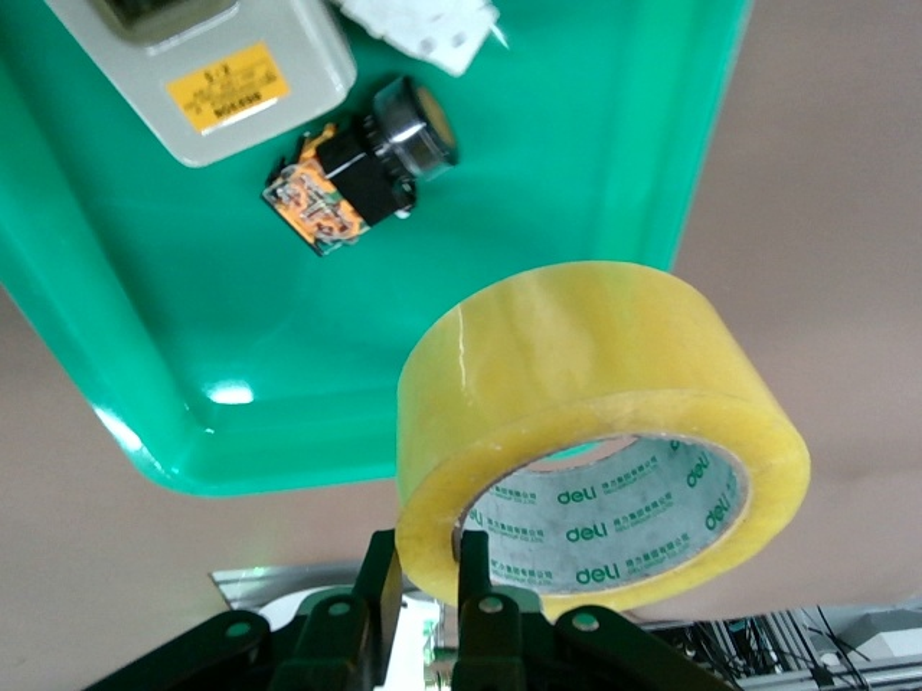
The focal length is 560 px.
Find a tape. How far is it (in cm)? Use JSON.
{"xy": [587, 416], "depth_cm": 11.4}
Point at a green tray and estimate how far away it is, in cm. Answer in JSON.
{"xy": [180, 303], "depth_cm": 25.5}
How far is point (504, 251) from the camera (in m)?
0.26
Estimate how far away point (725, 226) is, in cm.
26.8
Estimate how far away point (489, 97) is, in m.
0.21
